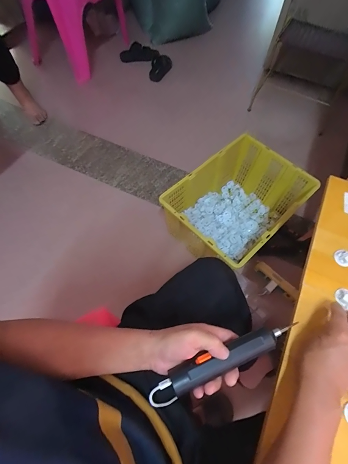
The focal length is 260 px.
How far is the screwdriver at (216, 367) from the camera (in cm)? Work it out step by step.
Edge pixels: (148, 401), (296, 322)
True size parallel to the image plane ≈ 24.2 cm
Size in the image = sqrt((296 - 148)^2 + (401 - 322)^2) = 168 px
Distance = focal length * true size / size in the image = 260 * 24.2 / 168 = 37.5 cm
